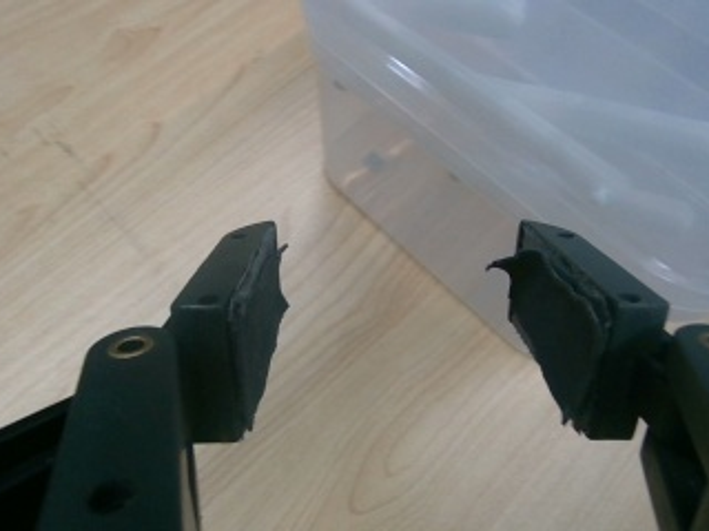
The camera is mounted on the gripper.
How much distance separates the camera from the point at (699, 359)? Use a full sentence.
Seen from the camera, the point at (699, 359) lies at a depth of 0.066 metres.
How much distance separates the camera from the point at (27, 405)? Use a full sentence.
Seen from the camera, the point at (27, 405) lies at a depth of 0.217 metres.
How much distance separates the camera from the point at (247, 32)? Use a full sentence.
Seen from the camera, the point at (247, 32) lies at a depth of 0.311 metres.
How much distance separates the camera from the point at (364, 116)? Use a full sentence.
Seen from the camera, the point at (364, 116) lies at a depth of 0.198 metres.
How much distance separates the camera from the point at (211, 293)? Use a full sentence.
Seen from the camera, the point at (211, 293) lies at a depth of 0.080 metres.
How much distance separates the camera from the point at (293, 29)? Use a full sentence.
Seen from the camera, the point at (293, 29) lies at a depth of 0.313 metres.
